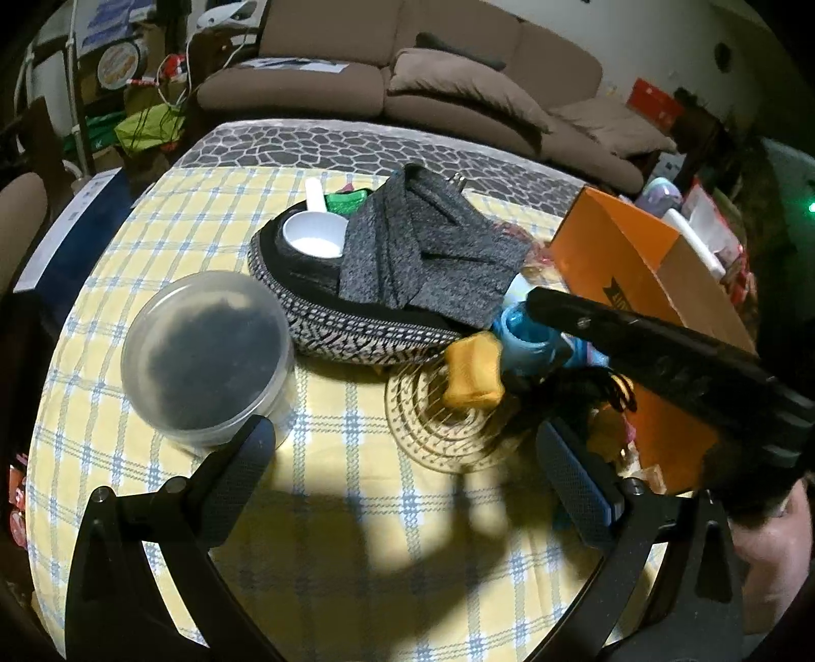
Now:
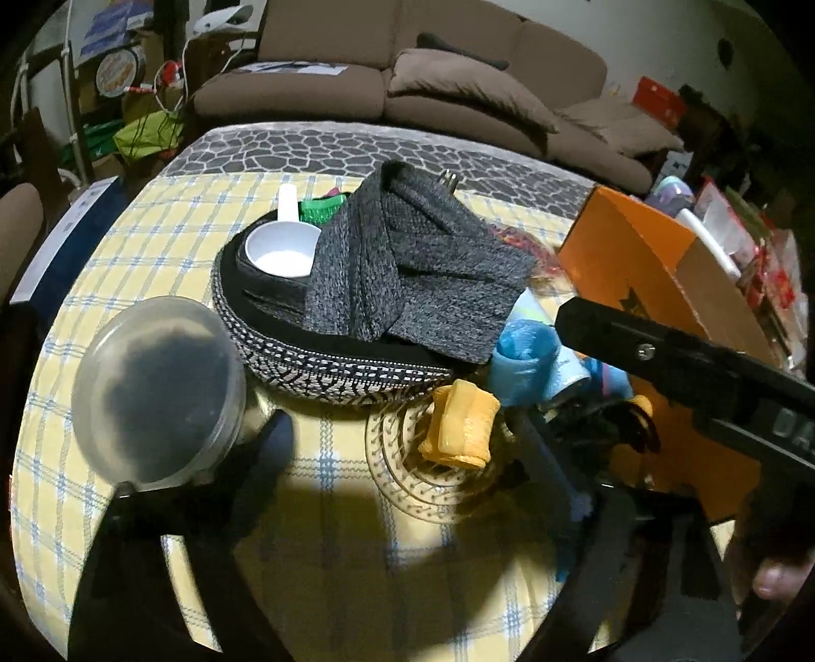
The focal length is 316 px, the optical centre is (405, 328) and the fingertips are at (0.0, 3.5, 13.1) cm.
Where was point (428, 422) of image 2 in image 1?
[440, 381]
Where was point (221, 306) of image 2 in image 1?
[265, 280]
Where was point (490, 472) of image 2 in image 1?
[496, 419]
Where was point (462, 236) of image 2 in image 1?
[470, 227]
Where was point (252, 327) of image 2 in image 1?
[298, 296]
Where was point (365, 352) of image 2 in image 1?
[394, 317]
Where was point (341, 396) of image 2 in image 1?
[371, 355]
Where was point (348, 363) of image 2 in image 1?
[380, 326]
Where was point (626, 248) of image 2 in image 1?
[611, 244]
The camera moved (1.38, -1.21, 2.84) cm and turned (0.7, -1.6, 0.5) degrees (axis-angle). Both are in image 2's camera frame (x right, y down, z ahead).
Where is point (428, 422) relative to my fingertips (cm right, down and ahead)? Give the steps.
Same point in image 1: (440, 381)
Lens distortion: small
Corrected for the turn = (440, 381) rotated by (-0.7, 1.6, -0.5) degrees = (450, 385)
Parallax in y = 385 - 422 = -37 px
Pixels from centre = 385 - 328 = 57 px
Depth = (focal length · move down - pixels from centre · move ahead) / parallax = (316 · (-1.21) - 57 · 2.84) / (-37) = (-382.36 - 161.88) / (-37) = -544.24 / (-37) = 14.7 cm
Right of the camera = (x - centre x) · depth / focal length = (428 - 405) · 14.7 / 316 = 1.1 cm
Down from the camera = (y - centre y) · depth / focal length = (422 - 328) · 14.7 / 316 = 4.4 cm
Offset = (right, down, depth) - fingertips = (1.1, 4.4, 14.7) - (0.0, 3.5, 13.1) = (1.1, 0.9, 1.6) cm
Between the fingers? maybe
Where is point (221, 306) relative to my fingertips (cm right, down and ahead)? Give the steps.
Same point in image 1: (265, 280)
Lens distortion: too large to triangulate
Estimated depth ≈ 12.2 cm
Right of the camera ≈ -8.1 cm
Down from the camera ≈ -1.0 cm
Offset = (right, down, depth) - fingertips = (-8.1, -1.0, 12.2) - (0.0, 3.5, 13.1) = (-8.1, -4.5, -0.9) cm
Between the fingers? no
